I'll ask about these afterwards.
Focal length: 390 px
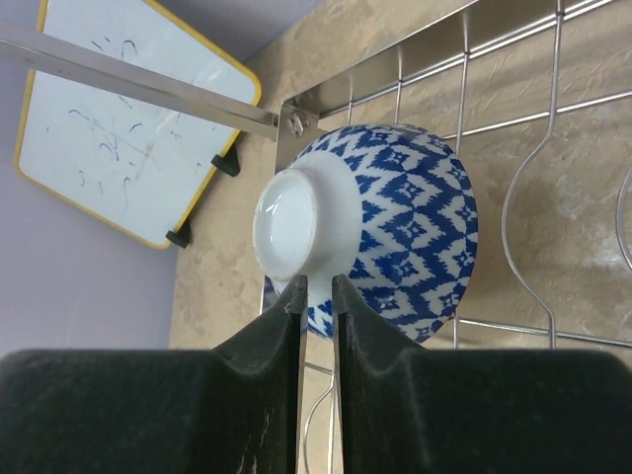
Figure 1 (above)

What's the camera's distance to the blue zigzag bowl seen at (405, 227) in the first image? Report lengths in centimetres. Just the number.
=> 14.8
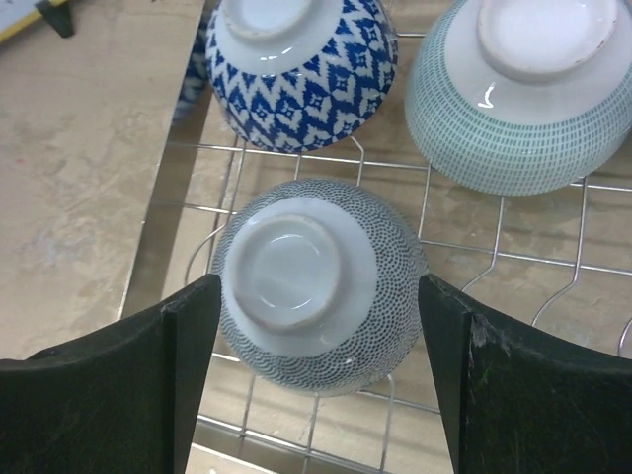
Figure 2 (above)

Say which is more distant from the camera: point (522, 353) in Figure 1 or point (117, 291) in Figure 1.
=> point (117, 291) in Figure 1
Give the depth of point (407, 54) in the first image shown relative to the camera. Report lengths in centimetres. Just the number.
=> 18.5
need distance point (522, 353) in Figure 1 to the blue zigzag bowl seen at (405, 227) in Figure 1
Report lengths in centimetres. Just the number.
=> 11.5
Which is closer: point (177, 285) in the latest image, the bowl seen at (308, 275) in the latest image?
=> bowl seen at (308, 275) in the latest image
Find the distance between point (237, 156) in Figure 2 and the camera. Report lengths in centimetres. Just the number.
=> 29.9
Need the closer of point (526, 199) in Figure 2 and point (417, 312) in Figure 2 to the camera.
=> point (417, 312) in Figure 2
